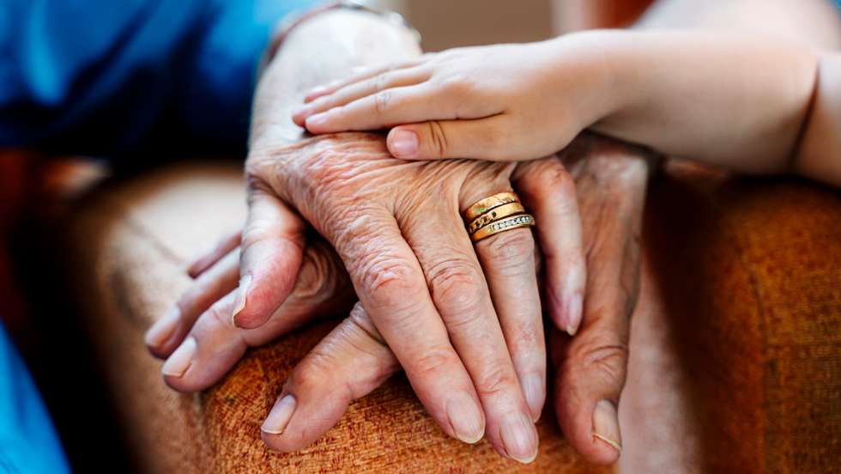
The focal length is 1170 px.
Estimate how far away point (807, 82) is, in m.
0.42
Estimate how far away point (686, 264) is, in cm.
44.7
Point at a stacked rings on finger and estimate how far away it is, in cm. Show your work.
Position in the image: (496, 215)
Edge pixels: (464, 223), (524, 209)
Size in pixels = sqrt((524 - 464)**2 + (223 - 209)**2) = 62 px
True size ~ 2.1 cm
Distance from the camera = focal length * true size / size in pixels = 1170 * 2.1 / 62 = 39.6 cm
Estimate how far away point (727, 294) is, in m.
0.42
